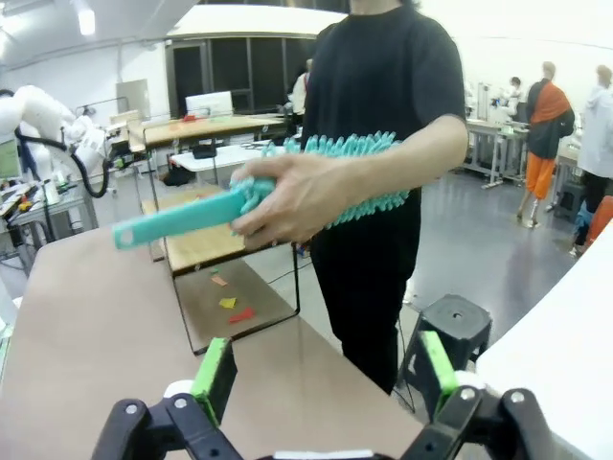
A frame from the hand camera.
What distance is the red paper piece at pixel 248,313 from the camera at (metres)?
It's 0.633 metres away.
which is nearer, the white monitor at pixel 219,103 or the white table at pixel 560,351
The white table is closer to the camera.
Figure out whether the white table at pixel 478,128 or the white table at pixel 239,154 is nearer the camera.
The white table at pixel 239,154 is closest.
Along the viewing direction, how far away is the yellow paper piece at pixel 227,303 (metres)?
Around 0.666 metres.
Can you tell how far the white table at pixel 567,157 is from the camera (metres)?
About 2.400 metres.
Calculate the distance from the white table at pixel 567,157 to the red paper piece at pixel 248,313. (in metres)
Roughly 3.154 metres in a straight line.
